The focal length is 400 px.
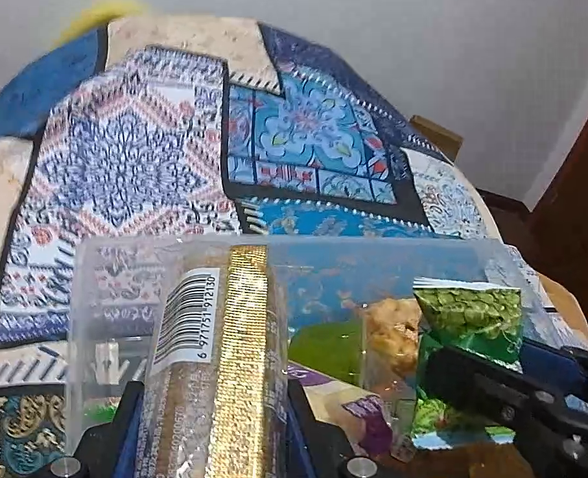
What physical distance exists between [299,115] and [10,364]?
371 mm

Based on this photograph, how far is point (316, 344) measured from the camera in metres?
0.18

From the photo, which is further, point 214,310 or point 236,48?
point 236,48

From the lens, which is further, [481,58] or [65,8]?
[481,58]

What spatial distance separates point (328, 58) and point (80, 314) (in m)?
0.52

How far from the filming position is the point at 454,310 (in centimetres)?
14.3

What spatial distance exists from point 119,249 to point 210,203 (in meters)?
0.15

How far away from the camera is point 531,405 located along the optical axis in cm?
9.7

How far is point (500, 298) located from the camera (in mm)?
148

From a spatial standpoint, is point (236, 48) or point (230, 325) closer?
point (230, 325)

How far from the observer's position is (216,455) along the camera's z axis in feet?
0.25

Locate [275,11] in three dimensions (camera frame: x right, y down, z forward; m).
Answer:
(-0.026, -0.729, 1.129)

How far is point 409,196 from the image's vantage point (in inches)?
17.52

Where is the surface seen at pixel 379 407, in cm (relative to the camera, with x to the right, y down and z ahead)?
(3.3, 6.0, 13.5)

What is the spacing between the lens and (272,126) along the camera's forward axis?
406 millimetres

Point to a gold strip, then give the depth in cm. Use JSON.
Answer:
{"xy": [216, 456], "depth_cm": 7.5}

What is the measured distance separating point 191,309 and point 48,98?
35.8 cm

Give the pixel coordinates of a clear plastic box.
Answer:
(93,326)

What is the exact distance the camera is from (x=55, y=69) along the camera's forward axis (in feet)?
1.28
